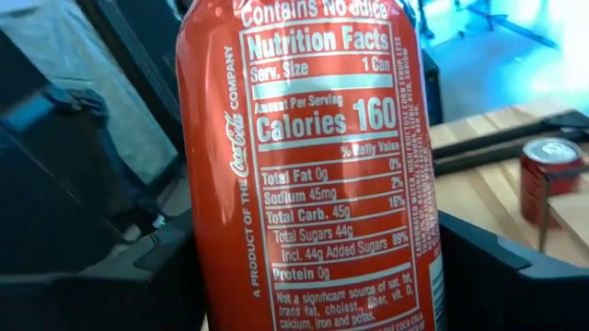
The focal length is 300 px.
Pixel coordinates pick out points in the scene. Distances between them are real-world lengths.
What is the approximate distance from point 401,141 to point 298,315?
0.044 meters

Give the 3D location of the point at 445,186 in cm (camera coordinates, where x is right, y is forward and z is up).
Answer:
(29.6, 57.9, -4.4)

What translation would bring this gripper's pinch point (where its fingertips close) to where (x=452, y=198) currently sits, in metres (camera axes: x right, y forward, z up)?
(0.283, 0.441, -0.045)

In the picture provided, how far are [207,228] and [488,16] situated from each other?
4300 millimetres

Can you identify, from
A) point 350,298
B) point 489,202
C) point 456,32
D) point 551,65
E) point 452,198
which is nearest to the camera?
point 350,298

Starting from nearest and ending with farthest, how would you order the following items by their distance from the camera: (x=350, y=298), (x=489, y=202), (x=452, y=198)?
(x=350, y=298), (x=489, y=202), (x=452, y=198)

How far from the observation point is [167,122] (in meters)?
0.588

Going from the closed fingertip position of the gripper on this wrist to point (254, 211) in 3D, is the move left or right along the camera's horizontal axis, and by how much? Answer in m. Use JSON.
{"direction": "left", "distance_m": 0.019}

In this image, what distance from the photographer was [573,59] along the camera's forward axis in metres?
2.174

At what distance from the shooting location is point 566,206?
0.979 feet

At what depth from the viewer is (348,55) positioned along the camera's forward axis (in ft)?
0.210

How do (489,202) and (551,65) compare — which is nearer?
(489,202)

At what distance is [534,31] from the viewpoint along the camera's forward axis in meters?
2.722

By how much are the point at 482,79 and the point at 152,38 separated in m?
2.671

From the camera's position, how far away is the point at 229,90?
2.61 inches

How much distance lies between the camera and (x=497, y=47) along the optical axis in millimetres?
2808

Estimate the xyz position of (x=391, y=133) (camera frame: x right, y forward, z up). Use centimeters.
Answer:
(2.2, 6.7, 0.7)

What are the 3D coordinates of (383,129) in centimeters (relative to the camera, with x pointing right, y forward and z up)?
(2.0, 6.6, 0.8)

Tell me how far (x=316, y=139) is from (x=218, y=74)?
2.6 cm

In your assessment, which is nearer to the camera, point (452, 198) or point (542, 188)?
point (542, 188)

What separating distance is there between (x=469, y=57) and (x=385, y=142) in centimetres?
342.9

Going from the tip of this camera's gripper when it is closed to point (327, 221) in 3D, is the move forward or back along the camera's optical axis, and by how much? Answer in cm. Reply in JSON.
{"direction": "back", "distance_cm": 4.7}

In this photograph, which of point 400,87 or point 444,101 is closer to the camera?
point 400,87

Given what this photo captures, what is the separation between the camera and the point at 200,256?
0.075 metres

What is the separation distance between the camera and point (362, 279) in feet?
0.206

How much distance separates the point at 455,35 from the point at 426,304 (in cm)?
400.3

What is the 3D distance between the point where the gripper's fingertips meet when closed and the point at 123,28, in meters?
0.574
